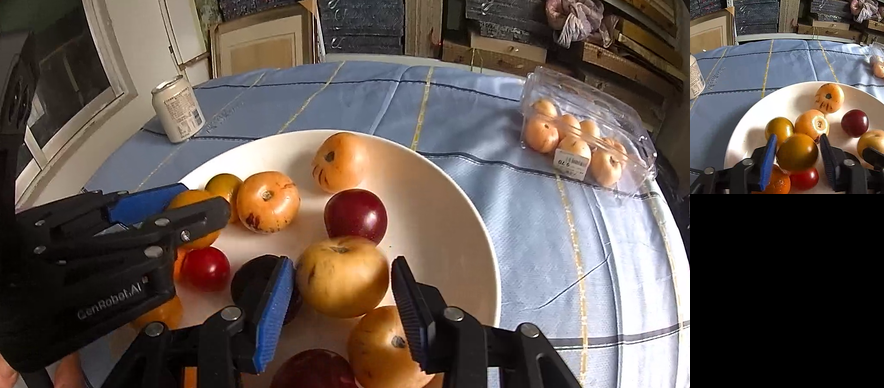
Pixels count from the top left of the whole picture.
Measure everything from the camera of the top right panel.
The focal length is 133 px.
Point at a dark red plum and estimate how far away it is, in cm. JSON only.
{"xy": [855, 123], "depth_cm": 16.6}
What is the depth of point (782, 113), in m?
0.194
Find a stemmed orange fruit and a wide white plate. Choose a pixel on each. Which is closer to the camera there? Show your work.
Stemmed orange fruit: at (812, 124), depth ~ 15.4 cm
Wide white plate: at (880, 107), depth ~ 19.6 cm
Depths: 15.4 < 19.6
Closer to the camera: stemmed orange fruit
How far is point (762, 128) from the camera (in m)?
0.172
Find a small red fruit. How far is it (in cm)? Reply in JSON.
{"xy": [803, 178], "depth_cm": 11.9}
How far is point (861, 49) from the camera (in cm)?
42.7
